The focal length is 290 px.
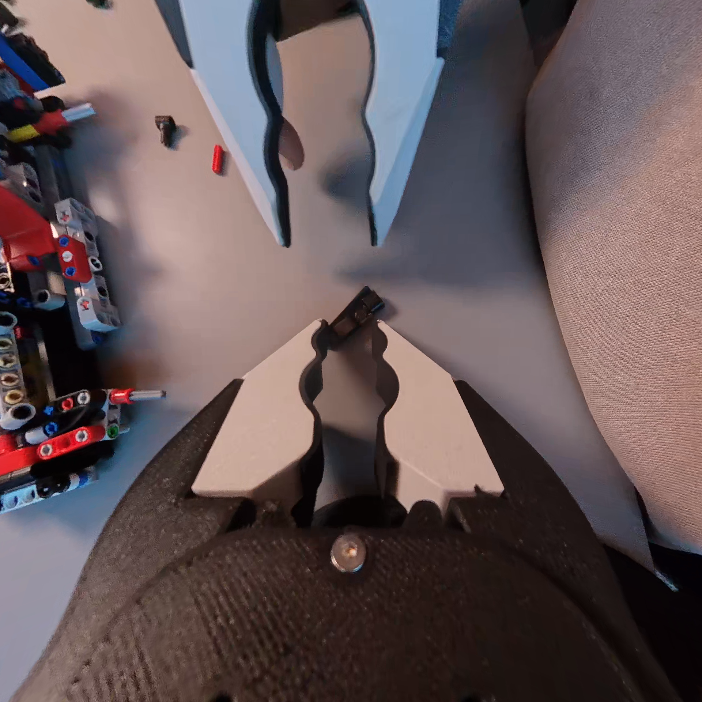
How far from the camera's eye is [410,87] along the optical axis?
0.309ft

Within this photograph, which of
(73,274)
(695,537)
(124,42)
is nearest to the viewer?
(695,537)

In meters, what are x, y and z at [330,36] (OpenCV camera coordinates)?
(-0.012, -0.189, 0.177)

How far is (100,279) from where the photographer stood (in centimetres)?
15.7

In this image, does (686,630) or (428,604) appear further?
(686,630)

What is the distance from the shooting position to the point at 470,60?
172 mm

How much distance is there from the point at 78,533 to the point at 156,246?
15.5 centimetres

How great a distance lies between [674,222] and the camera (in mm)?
99

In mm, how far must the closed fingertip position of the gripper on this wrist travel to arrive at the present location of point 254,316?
53

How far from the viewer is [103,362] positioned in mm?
159

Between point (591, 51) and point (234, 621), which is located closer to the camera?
point (234, 621)

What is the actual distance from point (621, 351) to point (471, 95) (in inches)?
6.32

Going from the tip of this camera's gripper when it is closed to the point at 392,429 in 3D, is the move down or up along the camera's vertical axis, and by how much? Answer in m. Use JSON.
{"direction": "down", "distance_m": 0.035}

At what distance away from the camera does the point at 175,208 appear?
0.168m

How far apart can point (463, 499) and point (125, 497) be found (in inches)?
2.81

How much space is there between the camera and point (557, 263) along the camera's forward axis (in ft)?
0.466

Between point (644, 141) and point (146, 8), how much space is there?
28.1cm

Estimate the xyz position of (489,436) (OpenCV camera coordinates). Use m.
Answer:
(0.036, 0.022, 0.076)

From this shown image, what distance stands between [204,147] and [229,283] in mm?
84

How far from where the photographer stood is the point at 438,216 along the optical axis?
16.3 centimetres

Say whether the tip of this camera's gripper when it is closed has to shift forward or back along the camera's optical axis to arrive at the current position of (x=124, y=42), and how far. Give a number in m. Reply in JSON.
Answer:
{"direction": "forward", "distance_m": 0.028}

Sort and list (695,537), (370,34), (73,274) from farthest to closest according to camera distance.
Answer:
(73,274) → (695,537) → (370,34)

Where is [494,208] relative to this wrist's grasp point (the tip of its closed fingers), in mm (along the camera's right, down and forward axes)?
(79, -64, 9)

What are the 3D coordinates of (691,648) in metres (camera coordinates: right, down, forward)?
(0.134, 0.117, 0.116)

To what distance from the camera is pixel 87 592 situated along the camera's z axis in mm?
48

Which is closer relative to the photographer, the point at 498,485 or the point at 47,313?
the point at 498,485

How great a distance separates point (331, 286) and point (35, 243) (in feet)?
0.475
